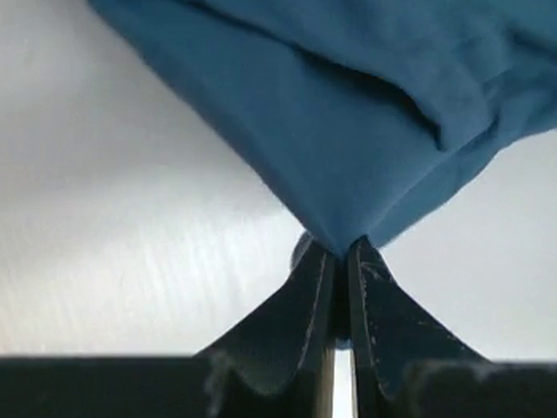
farther of pixel 395,329 and the cloth located at 409,23: The cloth located at 409,23.
camera-nearest of pixel 362,258 and pixel 556,280: Pixel 362,258.
depth order pixel 214,216 vs pixel 252,32 - farther: Pixel 214,216.
distance from the cloth located at 409,23 to pixel 252,32: 8 cm.
pixel 214,216 to pixel 151,278 dist: 4 cm.
distance camera to pixel 151,278: 31 cm.
pixel 395,329 / pixel 556,280 distance: 39 cm.
camera depth of pixel 440,15: 30 cm.
